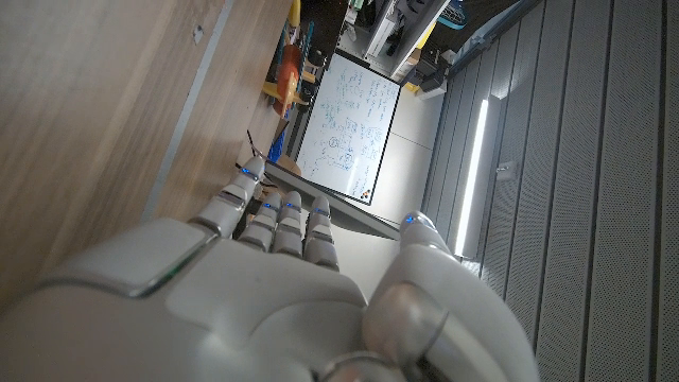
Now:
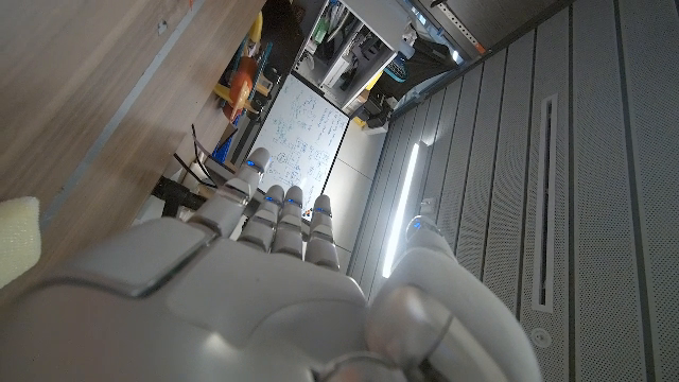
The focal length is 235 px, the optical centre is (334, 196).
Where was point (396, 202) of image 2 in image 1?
[464, 171]
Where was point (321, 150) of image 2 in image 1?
[373, 126]
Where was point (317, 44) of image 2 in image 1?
[357, 10]
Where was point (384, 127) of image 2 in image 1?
[442, 88]
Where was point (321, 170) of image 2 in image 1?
[375, 148]
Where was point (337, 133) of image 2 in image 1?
[388, 104]
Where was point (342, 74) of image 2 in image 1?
[387, 38]
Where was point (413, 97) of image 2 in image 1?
[475, 43]
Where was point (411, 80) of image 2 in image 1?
[472, 23]
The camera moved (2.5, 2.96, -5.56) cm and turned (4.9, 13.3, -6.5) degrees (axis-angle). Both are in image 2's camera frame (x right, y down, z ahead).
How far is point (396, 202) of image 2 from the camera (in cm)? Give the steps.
In image 1: (464, 171)
Lens distortion: small
Without the rotation = (464, 171) rotated by (-4.9, -13.3, 6.5) degrees = (400, 203)
Shift in x = 400 − 396 = 4 px, too small to triangulate
Estimated depth ≈ 240.8 cm
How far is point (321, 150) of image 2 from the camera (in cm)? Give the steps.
In image 1: (373, 126)
Lens distortion: small
Without the rotation = (373, 126) rotated by (-4.9, -13.3, 6.5) degrees = (324, 150)
Shift in x = 324 − 321 = 3 px, too small to triangulate
Estimated depth ≈ 237.8 cm
